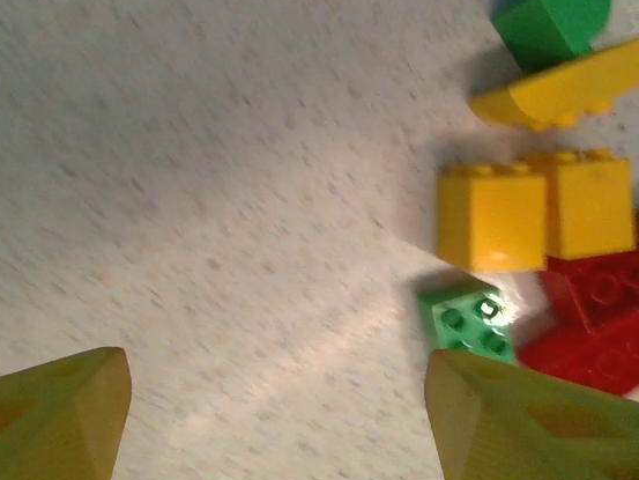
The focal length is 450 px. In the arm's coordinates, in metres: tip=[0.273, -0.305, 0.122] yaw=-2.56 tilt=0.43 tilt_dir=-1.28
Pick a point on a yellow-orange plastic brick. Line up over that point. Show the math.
Yellow-orange plastic brick: at (548, 98)
Going straight down, the gripper lands at: (245, 268)
Error right in the image ~ 0.119 m
Error up in the image ~ 0.071 m
Image right, in the arm's axes = (cos(yaw), sin(yaw)) = (cos(-2.56), sin(-2.56)) = (-0.836, -0.549)
Image up, in the arm's axes = (-sin(yaw), cos(yaw)) = (0.549, -0.836)
Move = error right * image right + error up * image up = 0.119 * (-0.836, -0.549) + 0.071 * (0.549, -0.836) = (-0.061, -0.125) m
Goal = tip + move = (0.273, -0.305) + (-0.061, -0.125) = (0.212, -0.430) m
Distance to move = sqrt((-0.061)**2 + (-0.125)**2) = 0.139 m
Lined up already (within 0.02 m)? 0.139 >= 0.02, so no
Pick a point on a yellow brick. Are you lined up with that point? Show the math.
Yellow brick: at (491, 207)
Going straight down, the gripper lands at: (245, 268)
Error right in the image ~ 0.097 m
Error up in the image ~ 0.029 m
Image right, in the arm's axes = (cos(yaw), sin(yaw)) = (cos(-2.56), sin(-2.56)) = (-0.836, -0.549)
Image up, in the arm's axes = (-sin(yaw), cos(yaw)) = (0.549, -0.836)
Move = error right * image right + error up * image up = 0.097 * (-0.836, -0.549) + 0.029 * (0.549, -0.836) = (-0.065, -0.077) m
Goal = tip + move = (0.273, -0.305) + (-0.065, -0.077) = (0.208, -0.382) m
Distance to move = sqrt((-0.065)**2 + (-0.077)**2) = 0.101 m
Lined up (within 0.02 m)? 0.101 >= 0.02, so no
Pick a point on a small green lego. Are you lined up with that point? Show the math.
Small green lego: at (462, 315)
Going straight down, the gripper lands at: (245, 268)
Error right in the image ~ 0.094 m
Error up in the image ~ -0.019 m
Image right, in the arm's axes = (cos(yaw), sin(yaw)) = (cos(-2.56), sin(-2.56)) = (-0.836, -0.549)
Image up, in the arm's axes = (-sin(yaw), cos(yaw)) = (0.549, -0.836)
Move = error right * image right + error up * image up = 0.094 * (-0.836, -0.549) + (-0.019) * (0.549, -0.836) = (-0.089, -0.036) m
Goal = tip + move = (0.273, -0.305) + (-0.089, -0.036) = (0.184, -0.341) m
Distance to move = sqrt((-0.089)**2 + (-0.036)**2) = 0.096 m
Lined up (within 0.02 m)? 0.096 >= 0.02, so no
